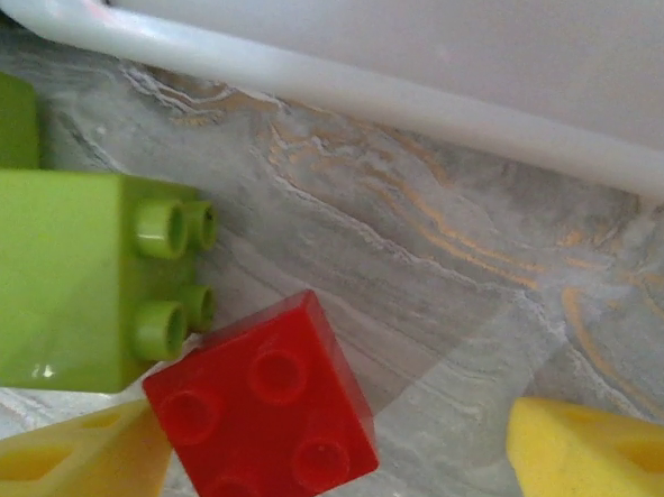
* **the light green lego at (71, 276) to the spot at pixel (317, 285) dist (millimeters):** 45
* **the spot at pixel (574, 181) to the red lego at (263, 414) dist (millimeters):** 75
* **the spot at pixel (41, 480) to the spot at pixel (139, 405) dist (millimeters):** 25
* **the spot at pixel (74, 60) to the spot at pixel (233, 162) dist (millimeters):** 38
* **greater camera distance (the spot at pixel (41, 480), the spot at pixel (233, 162)):** spot at pixel (233, 162)
